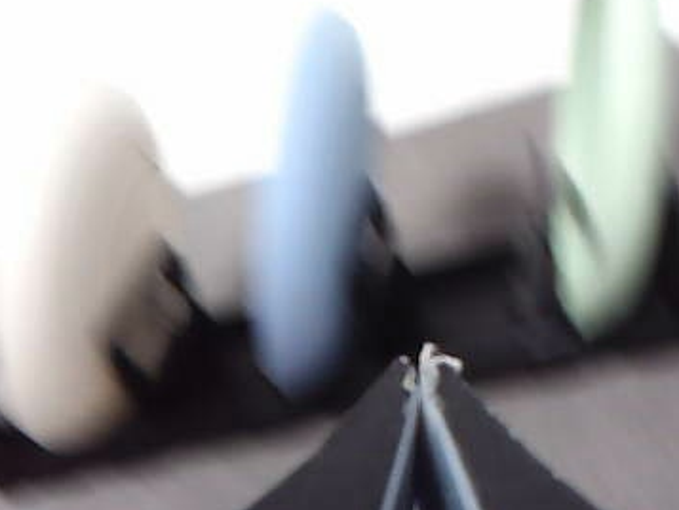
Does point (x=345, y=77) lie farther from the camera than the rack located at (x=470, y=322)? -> no
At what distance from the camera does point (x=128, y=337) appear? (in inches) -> 19.4 inches
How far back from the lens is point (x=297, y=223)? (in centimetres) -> 37.1 centimetres
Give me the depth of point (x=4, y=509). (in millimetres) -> 503 millimetres
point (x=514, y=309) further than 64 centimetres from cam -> no
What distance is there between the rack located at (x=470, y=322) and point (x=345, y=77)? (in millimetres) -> 165 millimetres
